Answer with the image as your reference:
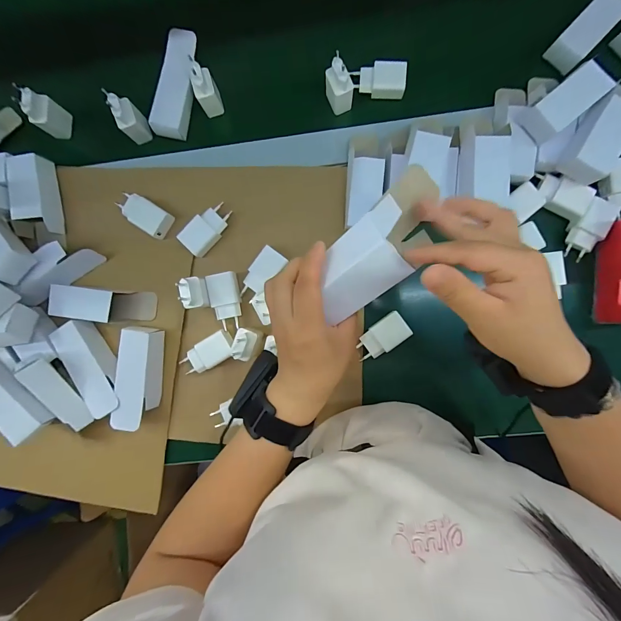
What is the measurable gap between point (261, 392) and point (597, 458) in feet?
0.859

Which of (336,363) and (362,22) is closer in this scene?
(336,363)

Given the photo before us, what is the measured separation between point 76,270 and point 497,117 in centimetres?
62.6

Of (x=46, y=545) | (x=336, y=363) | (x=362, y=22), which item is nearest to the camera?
(x=336, y=363)

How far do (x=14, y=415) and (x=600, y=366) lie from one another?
1.992 feet

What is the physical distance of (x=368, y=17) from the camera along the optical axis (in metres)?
0.695

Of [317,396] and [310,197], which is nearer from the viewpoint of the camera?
[317,396]

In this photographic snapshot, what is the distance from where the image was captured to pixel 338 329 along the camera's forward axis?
277mm

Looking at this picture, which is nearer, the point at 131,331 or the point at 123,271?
the point at 131,331

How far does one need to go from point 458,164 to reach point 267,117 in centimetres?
53.2

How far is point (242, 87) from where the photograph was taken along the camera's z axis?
0.718m

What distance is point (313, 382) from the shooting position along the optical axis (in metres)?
0.266

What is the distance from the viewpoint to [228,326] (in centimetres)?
45.8

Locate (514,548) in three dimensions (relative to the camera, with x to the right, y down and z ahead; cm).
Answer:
(10.0, 11.7, 15.9)

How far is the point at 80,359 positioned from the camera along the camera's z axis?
43.6cm

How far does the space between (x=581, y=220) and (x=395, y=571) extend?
0.466m

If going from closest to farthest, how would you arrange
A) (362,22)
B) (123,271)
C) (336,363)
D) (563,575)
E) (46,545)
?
(563,575) < (336,363) < (123,271) < (362,22) < (46,545)

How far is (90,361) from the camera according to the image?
17.15 inches

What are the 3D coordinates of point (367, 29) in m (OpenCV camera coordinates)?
(0.124, -0.614, 0.708)

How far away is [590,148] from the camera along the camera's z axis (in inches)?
14.83

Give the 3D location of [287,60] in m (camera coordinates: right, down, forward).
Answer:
(-0.051, -0.562, 0.726)

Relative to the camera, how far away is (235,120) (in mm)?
740

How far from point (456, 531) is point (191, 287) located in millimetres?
364
